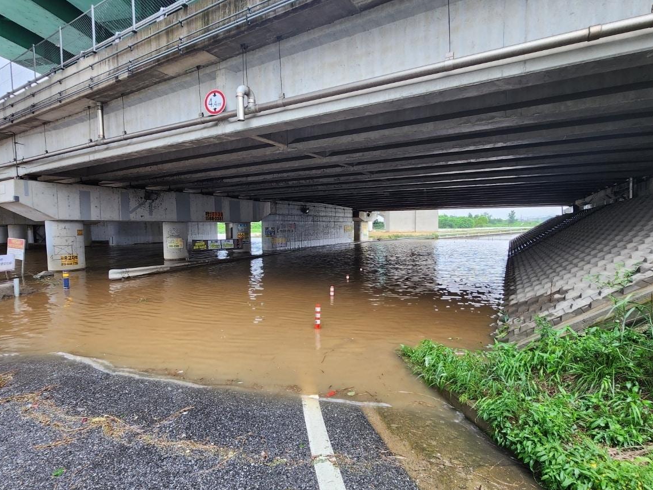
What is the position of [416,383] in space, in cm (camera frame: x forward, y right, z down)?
(519, 143, 223)

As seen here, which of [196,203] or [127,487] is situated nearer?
[127,487]

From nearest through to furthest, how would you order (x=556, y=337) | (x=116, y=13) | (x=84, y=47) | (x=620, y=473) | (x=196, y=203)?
(x=620, y=473) < (x=556, y=337) < (x=116, y=13) < (x=84, y=47) < (x=196, y=203)

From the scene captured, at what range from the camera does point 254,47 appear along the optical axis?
7584mm

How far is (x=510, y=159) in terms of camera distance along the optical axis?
12739 mm

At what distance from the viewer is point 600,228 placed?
1254 centimetres

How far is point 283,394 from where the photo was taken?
474 centimetres

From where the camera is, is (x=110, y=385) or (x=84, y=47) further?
(x=84, y=47)

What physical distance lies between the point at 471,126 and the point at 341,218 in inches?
1226

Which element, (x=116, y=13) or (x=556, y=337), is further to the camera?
(x=116, y=13)

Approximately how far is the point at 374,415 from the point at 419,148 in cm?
903

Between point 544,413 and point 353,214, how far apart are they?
1614 inches

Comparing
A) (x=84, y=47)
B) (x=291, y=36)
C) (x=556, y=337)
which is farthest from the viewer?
(x=84, y=47)

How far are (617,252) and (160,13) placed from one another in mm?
13080

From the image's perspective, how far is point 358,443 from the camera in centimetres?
349

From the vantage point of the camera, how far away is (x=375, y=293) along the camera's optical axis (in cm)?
1241

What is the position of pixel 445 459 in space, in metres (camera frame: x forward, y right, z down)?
(3.25, 1.20, 2.16)

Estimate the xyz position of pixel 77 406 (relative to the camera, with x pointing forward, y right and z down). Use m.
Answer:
(4.18, -3.31, 2.15)

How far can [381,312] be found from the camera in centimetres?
959

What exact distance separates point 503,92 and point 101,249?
36158 millimetres

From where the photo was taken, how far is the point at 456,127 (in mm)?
8159

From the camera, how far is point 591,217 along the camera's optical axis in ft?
55.5

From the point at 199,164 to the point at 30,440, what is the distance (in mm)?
10703
